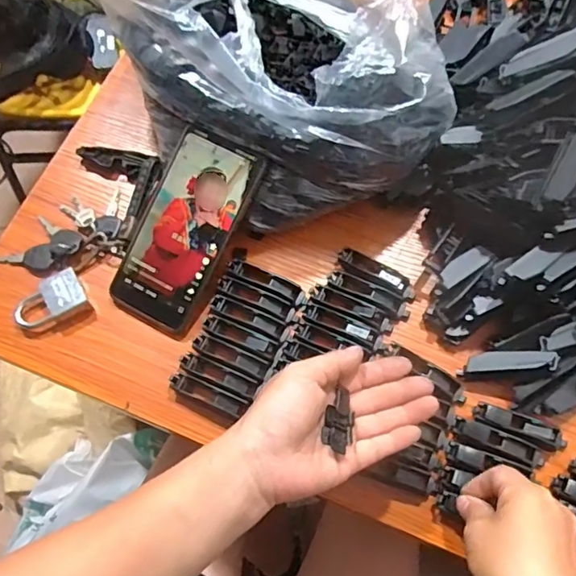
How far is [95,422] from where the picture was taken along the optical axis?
0.861 meters

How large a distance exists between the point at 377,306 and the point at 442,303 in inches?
2.12

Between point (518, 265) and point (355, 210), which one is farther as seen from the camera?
point (355, 210)

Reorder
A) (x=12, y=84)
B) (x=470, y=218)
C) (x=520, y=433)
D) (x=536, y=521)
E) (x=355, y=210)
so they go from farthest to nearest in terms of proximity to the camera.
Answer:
(x=12, y=84) → (x=355, y=210) → (x=470, y=218) → (x=520, y=433) → (x=536, y=521)

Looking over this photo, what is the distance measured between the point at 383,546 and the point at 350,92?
415 millimetres

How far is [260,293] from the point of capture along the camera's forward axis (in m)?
0.460

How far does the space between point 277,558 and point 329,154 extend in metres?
0.655

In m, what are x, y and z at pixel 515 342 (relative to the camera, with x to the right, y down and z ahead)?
(0.187, 0.045, 0.432)

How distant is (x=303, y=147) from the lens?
429 mm

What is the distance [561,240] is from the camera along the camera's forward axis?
1.344 ft

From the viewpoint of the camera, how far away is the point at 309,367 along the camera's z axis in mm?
339

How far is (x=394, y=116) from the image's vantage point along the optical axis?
0.408 metres

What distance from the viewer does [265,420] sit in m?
0.311

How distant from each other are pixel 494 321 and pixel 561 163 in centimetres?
13.2

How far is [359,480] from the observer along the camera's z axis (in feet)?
1.381

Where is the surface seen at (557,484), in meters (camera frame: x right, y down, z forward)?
(0.206, 0.151, 0.397)

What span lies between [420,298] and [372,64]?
7.64 inches

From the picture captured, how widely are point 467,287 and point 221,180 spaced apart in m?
0.223

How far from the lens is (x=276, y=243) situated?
495mm

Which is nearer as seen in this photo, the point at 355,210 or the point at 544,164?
the point at 544,164

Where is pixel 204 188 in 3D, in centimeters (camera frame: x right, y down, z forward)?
(-7.1, -8.4, 45.5)

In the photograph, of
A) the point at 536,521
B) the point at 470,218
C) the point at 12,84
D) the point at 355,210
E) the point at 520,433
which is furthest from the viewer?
the point at 12,84

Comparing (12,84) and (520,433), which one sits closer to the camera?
(520,433)
